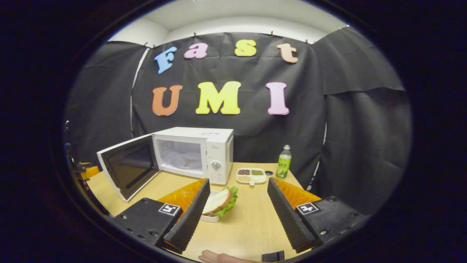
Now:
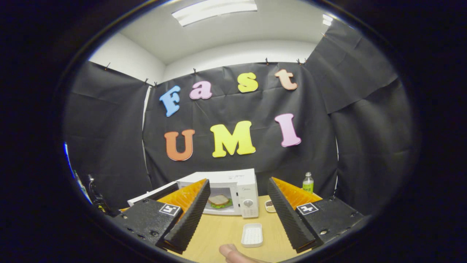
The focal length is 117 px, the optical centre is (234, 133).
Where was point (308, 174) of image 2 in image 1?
[287, 146]
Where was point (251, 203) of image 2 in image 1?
[219, 165]
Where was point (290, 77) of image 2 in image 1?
[293, 52]
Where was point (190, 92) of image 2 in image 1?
[185, 52]
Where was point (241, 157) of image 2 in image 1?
[224, 116]
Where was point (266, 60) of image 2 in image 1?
[271, 32]
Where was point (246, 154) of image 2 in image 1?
[229, 114]
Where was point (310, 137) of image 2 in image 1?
[299, 112]
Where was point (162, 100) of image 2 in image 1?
[156, 60]
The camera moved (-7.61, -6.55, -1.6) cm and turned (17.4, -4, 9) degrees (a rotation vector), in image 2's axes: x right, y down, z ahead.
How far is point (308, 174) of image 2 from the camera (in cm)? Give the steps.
Match in image 1: (287, 146)
Lens distortion: too large to triangulate
Depth ≈ 49.9 cm
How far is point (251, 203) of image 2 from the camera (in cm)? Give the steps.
Match in image 1: (219, 165)
Lens distortion: too large to triangulate
Depth ≈ 43.8 cm
